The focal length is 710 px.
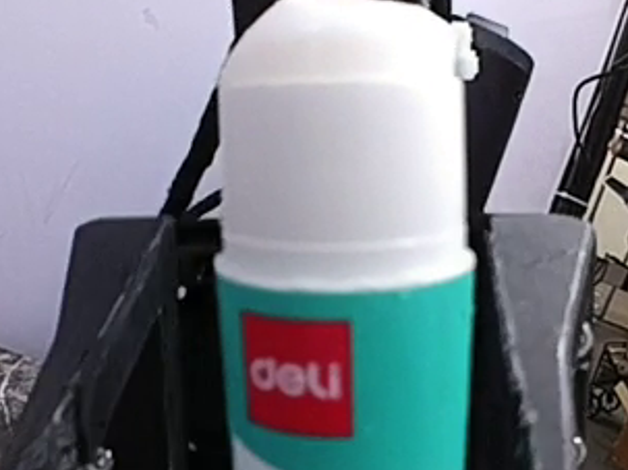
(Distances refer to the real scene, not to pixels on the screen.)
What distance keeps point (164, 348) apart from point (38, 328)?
74.2 centimetres

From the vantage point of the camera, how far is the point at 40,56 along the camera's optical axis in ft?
2.476

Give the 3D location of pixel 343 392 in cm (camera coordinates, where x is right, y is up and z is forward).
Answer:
(0.2, -1.3, 5.8)

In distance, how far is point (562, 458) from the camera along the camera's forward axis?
0.234ft

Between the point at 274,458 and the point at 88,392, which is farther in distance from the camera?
the point at 88,392

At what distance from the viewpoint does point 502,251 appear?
0.382ft

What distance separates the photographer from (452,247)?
0.061 metres

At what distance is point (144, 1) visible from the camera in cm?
74.9

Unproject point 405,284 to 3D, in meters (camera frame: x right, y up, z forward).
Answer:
(0.007, -0.004, 0.058)

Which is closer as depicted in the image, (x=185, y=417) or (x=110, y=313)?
(x=110, y=313)

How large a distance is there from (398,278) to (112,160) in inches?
29.89

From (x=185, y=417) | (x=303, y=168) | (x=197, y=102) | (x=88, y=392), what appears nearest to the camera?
(x=303, y=168)

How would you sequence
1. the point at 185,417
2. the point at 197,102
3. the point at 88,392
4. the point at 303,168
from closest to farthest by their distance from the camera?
the point at 303,168, the point at 88,392, the point at 185,417, the point at 197,102

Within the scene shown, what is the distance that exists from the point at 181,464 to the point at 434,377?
0.297 feet

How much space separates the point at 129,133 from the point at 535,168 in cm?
45.8

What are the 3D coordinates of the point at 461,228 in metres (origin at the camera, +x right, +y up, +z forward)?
(0.013, 0.001, 0.062)

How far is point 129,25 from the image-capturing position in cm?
75.2

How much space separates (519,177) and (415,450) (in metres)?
0.768

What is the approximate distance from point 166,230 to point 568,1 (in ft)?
2.462

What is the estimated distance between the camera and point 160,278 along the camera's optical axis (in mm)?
127

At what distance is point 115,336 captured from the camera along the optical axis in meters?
0.101

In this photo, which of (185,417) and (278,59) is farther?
(185,417)

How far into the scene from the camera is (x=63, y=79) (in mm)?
759
